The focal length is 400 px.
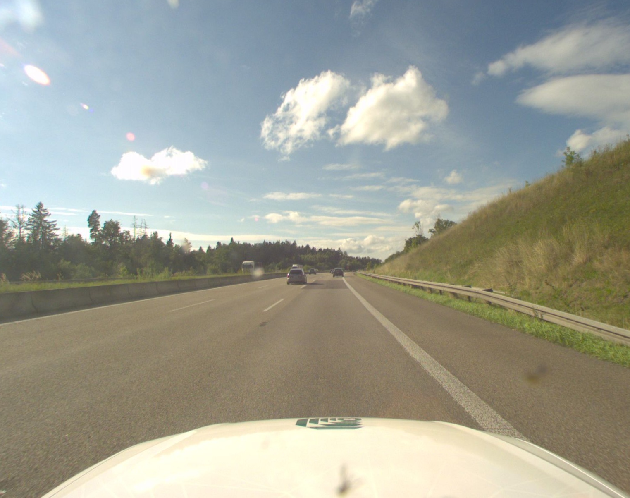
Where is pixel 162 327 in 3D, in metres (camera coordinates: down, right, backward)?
(2.10, -4.13, -10.83)

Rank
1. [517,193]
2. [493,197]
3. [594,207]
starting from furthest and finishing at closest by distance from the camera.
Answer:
[493,197] > [517,193] > [594,207]

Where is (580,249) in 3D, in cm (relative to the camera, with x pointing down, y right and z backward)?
(4, 990, -1478)

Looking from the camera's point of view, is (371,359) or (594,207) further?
(594,207)

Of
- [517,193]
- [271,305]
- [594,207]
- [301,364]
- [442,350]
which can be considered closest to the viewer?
[301,364]

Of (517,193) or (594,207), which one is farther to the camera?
(517,193)

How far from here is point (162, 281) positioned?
26.7 meters

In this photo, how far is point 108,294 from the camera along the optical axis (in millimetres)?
19907

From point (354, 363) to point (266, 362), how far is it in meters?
1.45

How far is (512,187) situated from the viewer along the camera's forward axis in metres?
39.4

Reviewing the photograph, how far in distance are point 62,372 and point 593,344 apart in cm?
868

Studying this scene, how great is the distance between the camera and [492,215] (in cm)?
3679

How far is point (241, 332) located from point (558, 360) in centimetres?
669

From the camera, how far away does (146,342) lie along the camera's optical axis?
859cm

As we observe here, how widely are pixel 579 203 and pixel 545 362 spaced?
66.3 ft

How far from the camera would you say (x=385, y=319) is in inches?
464

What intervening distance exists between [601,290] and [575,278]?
2.18 meters

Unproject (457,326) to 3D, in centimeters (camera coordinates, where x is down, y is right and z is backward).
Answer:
(196, 365, -1013)

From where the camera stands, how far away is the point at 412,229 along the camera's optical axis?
62556 mm

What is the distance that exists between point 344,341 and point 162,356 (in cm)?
353

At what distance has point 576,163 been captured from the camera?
93.8 ft

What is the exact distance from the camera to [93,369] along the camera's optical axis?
6.28 metres

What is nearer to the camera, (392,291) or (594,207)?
(594,207)
